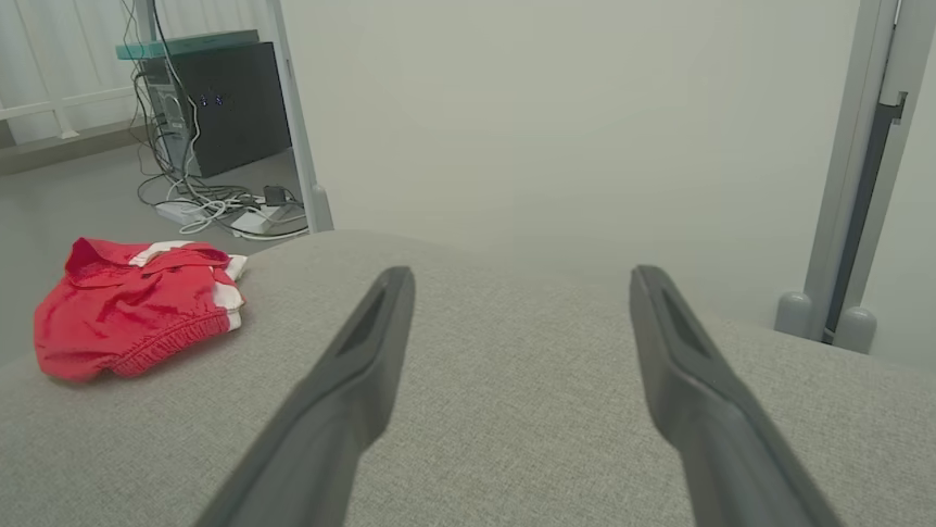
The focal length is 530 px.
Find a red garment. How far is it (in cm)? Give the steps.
Location: (133, 309)
Edge pixels: (36, 308), (242, 315)
Size in the image = sqrt((242 - 36)^2 + (315 - 308)^2) = 206 px
Physical size ≈ 17.4 cm
Depth = focal length * physical size / size in the image = 530 * 17.4 / 206 = 44.8 cm
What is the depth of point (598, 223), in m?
0.83
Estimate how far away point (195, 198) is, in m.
1.83
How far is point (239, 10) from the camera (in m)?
2.54
